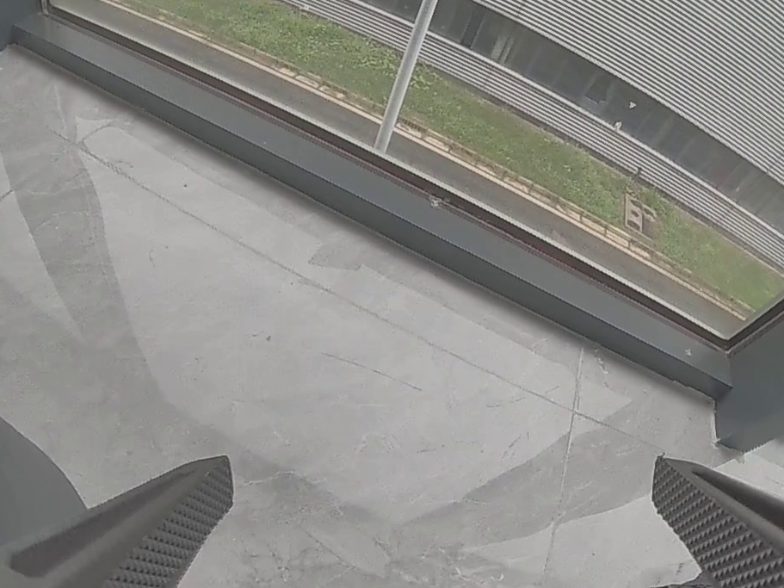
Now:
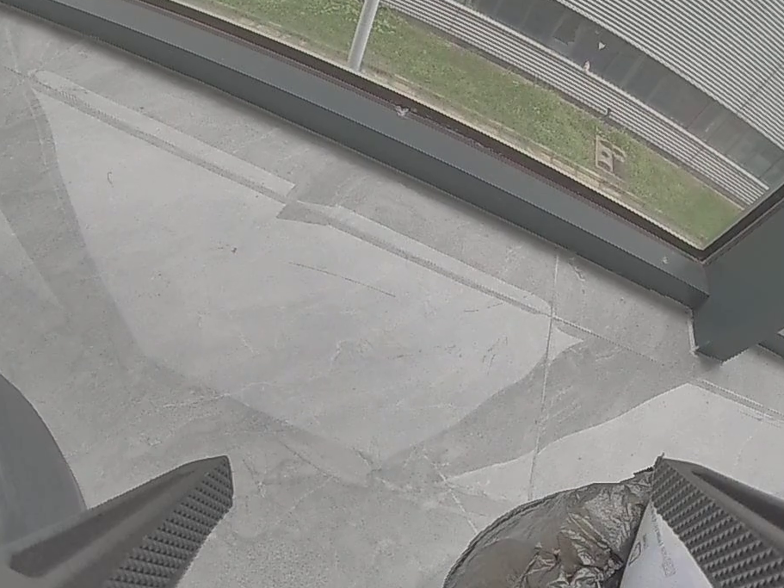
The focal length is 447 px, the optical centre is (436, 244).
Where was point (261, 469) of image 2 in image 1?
[284, 555]
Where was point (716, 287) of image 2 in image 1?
[739, 378]
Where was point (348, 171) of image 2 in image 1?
[381, 260]
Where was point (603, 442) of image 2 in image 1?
[618, 537]
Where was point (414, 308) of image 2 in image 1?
[439, 402]
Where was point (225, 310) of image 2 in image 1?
[258, 397]
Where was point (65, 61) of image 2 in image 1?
[112, 131]
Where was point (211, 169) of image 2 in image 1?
[249, 253]
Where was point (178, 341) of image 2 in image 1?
[211, 425]
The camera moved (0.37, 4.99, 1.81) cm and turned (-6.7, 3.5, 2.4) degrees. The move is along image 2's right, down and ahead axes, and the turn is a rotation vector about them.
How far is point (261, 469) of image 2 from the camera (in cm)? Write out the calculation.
Match in image 1: (284, 555)
Lens distortion: too large to triangulate
Depth by eye ≈ 34.0 cm
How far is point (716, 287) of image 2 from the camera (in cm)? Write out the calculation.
Match in image 1: (739, 378)
Lens distortion: too large to triangulate
Depth by eye ≈ 62.4 cm
